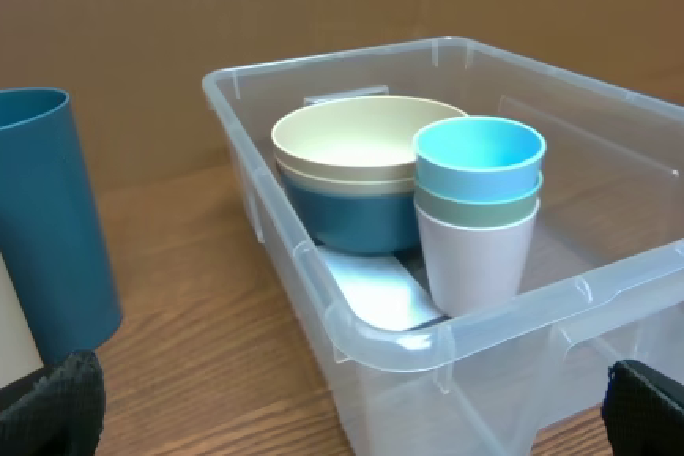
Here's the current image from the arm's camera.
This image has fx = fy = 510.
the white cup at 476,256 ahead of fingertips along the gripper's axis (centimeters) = 18.8
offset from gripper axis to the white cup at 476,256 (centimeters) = right: 7.1, down: 9.5
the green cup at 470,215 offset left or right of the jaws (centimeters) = right: 6.4
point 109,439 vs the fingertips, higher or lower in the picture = lower
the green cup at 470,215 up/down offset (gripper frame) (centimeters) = down: 6.6
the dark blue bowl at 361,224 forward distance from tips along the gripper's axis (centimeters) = 26.4
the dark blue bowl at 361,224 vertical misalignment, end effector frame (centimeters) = down: 11.6
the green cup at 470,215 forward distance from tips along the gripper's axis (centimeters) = 18.7
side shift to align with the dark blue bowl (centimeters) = right: 0.2
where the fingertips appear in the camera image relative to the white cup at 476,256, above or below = below
